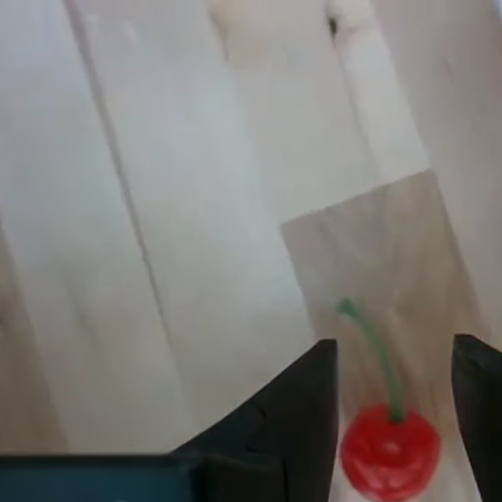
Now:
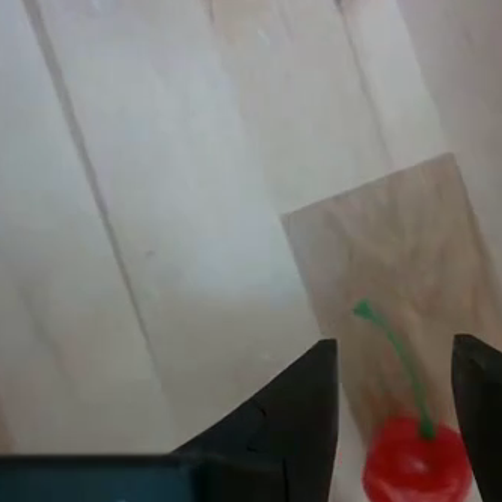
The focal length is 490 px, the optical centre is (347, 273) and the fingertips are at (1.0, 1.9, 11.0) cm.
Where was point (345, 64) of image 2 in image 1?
[338, 89]
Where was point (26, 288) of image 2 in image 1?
[72, 284]
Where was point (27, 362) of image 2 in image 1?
[72, 350]
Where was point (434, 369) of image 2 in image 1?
[409, 362]
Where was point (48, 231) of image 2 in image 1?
[91, 235]
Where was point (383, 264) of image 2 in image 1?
[369, 268]
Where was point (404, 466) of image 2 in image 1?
[377, 447]
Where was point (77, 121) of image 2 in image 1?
[115, 139]
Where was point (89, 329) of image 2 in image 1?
[121, 322]
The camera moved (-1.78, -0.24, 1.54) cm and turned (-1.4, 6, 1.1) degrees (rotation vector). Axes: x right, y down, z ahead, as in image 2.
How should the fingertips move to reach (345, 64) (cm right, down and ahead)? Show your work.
In image 1: (338, 89)
Lens distortion: small
Corrected for the turn = (338, 89) rotated by (1.4, -6, -1.1) degrees = (282, 74)
Parallax in x = 282 - 345 = -63 px
Pixels from centre = 282 - 347 = -65 px
Depth = (focal length * move right - pixels from centre * move ahead) / parallax = (490 * (-1.78) - (-65) * 1.54) / (-63) = (-872.2 - (-100.1)) / (-63) = -772.1 / (-63) = 12.3 cm
Right of the camera = (x - centre x) * depth / focal length = (345 - 347) * 12.3 / 490 = -0.1 cm
Down from the camera = (y - centre y) * depth / focal length = (64 - 273) * 12.3 / 490 = -5.2 cm
Offset = (right, down, depth) - fingertips = (-0.1, -5.2, 12.3) - (1.0, 1.9, 11.0) = (-1.1, -7.1, 1.3) cm
Between the fingers? no
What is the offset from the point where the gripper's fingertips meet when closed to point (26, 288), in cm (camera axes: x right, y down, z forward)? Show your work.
In image 1: (72, 284)
Lens distortion: small
Corrected for the turn = (72, 284) rotated by (1.4, -6, -1.1) degrees = (0, 279)
Parallax in x = 0 - 26 = -26 px
Pixels from centre = 0 - 347 = -347 px
Depth = (focal length * move right - pixels from centre * move ahead) / parallax = (490 * (-1.78) - (-347) * 1.54) / (-26) = (-872.2 - (-534.38)) / (-26) = -337.82 / (-26) = 13.0 cm
Right of the camera = (x - centre x) * depth / focal length = (26 - 347) * 13.0 / 490 = -8.5 cm
Down from the camera = (y - centre y) * depth / focal length = (288 - 273) * 13.0 / 490 = 0.4 cm
Offset = (right, down, depth) - fingertips = (-8.5, 0.4, 13.0) - (1.0, 1.9, 11.0) = (-9.5, -1.5, 2.0) cm
Between the fingers? no
